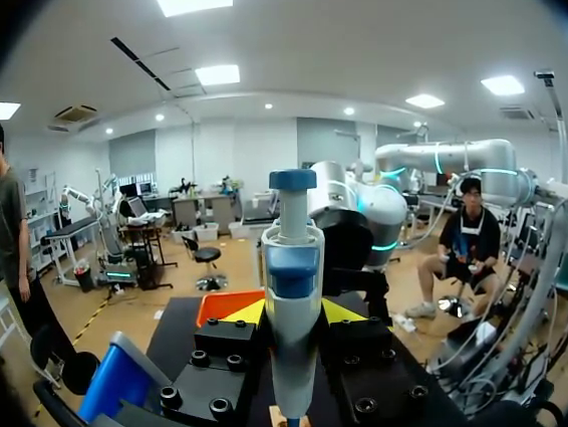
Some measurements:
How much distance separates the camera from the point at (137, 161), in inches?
Its depth is about 180.6 inches.
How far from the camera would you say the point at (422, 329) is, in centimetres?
125.0 centimetres, roughly.
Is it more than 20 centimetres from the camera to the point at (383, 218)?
yes
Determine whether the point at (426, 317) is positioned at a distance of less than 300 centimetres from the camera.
yes
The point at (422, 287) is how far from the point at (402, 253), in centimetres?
Around 145.4 centimetres.
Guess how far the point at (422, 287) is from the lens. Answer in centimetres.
Roughly 144.1 centimetres from the viewpoint.
